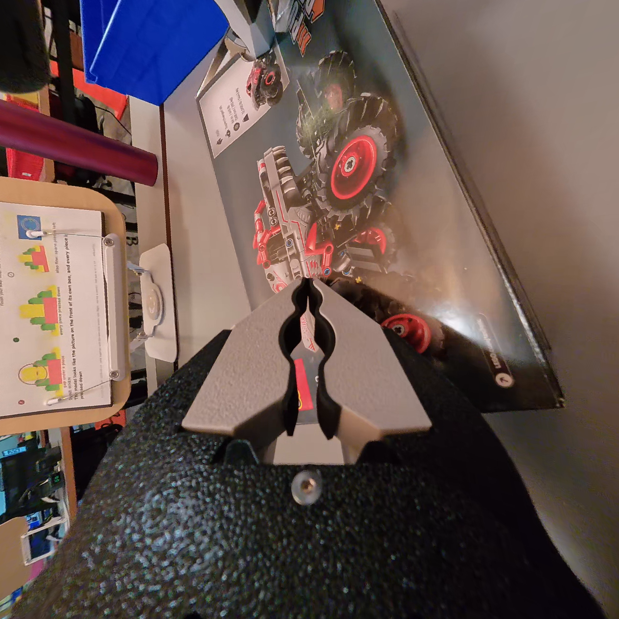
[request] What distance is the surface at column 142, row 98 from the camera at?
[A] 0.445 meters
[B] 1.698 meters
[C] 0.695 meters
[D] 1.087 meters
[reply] [A] 0.445 meters
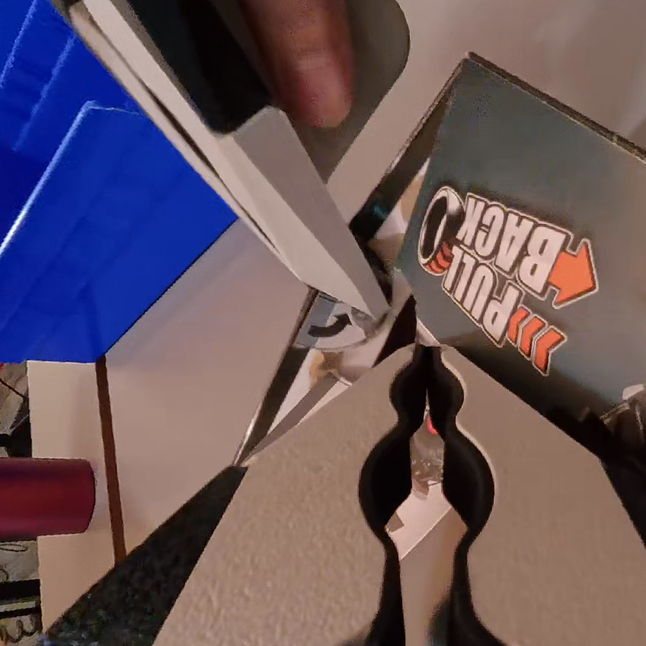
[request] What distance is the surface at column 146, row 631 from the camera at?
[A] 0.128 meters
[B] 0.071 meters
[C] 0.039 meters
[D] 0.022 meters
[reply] [B] 0.071 meters
